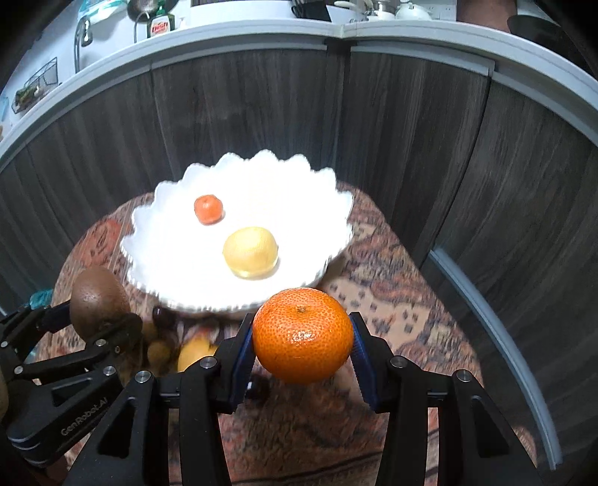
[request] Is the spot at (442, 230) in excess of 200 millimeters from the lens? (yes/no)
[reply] yes
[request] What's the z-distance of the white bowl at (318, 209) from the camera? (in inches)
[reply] The camera is 11.9 inches from the white bowl at (318, 209).
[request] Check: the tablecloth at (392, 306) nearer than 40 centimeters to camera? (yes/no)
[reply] yes
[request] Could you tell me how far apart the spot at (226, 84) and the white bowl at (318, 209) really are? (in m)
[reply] The distance is about 0.367 meters.
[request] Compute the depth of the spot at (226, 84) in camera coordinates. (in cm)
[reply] Estimated at 37.4 centimeters.
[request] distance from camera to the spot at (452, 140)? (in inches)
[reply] About 10.3 inches.
